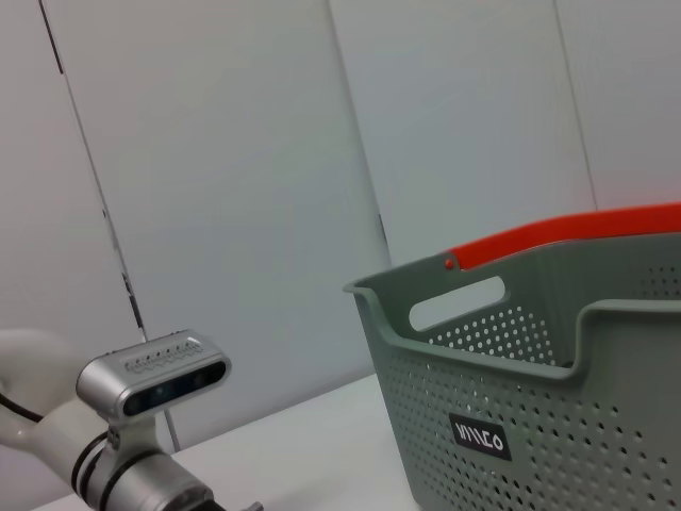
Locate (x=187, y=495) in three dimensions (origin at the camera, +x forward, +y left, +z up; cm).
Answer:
(44.6, 10.9, -16.3)

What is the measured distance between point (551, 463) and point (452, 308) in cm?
55.0

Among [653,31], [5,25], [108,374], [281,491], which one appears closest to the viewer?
[108,374]

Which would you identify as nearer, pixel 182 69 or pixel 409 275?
pixel 409 275

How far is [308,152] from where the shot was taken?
0.929 meters

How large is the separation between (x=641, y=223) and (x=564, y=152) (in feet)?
0.519

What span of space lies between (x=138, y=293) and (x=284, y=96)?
338 millimetres

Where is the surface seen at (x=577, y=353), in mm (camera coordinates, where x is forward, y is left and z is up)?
(309, -110, -46)

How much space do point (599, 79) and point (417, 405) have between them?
373 mm

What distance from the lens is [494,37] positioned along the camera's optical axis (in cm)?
72.5

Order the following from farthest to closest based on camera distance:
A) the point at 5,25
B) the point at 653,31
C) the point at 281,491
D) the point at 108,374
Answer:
the point at 5,25 → the point at 281,491 → the point at 653,31 → the point at 108,374

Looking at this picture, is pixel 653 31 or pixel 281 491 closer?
pixel 653 31

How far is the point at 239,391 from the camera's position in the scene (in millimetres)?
905

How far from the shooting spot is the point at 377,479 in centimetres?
62.5

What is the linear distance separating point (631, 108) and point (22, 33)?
2.317 feet

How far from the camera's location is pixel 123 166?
845mm

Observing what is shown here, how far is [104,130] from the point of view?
0.836m

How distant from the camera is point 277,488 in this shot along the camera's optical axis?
0.665 m

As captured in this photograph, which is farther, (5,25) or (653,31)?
(5,25)

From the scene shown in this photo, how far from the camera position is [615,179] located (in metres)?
0.637

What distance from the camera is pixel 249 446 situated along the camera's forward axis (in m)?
0.801

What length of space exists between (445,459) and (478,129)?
44.6 cm

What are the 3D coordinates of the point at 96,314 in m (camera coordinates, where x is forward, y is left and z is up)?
(0.839, 0.324, -0.073)
